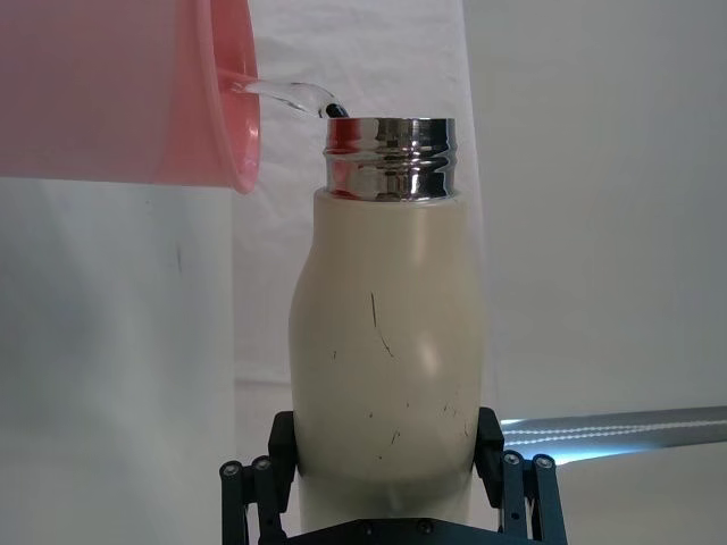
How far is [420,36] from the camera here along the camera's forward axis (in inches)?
23.36

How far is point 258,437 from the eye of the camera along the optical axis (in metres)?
0.510

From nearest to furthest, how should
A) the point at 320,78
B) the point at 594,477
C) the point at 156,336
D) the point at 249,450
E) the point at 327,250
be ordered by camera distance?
the point at 327,250, the point at 156,336, the point at 249,450, the point at 320,78, the point at 594,477

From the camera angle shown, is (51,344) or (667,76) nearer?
(51,344)

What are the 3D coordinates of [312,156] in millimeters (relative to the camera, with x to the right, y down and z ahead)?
(-68, -155, 560)

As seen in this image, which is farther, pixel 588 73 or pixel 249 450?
pixel 588 73

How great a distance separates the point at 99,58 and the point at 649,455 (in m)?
0.960

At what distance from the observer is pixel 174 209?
0.308 meters

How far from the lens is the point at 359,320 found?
12.8 centimetres

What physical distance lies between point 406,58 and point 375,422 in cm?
56.4

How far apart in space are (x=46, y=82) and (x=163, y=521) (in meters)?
0.250

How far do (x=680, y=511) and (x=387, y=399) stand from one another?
93.9 cm

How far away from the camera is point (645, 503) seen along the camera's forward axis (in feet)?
2.562

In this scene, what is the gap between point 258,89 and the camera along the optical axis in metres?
0.154

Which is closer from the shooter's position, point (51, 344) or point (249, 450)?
point (51, 344)

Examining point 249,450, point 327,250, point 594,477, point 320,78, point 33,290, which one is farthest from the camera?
point 594,477

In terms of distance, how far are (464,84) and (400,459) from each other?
22.26 inches

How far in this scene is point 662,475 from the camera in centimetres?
78.9

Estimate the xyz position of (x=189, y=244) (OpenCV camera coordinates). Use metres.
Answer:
(-0.135, -0.026, 0.338)

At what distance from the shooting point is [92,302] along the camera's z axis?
0.639ft

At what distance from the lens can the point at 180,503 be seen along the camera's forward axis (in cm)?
28.7

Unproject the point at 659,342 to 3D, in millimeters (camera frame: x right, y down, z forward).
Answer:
(531, 114, 806)

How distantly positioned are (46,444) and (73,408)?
0.062ft
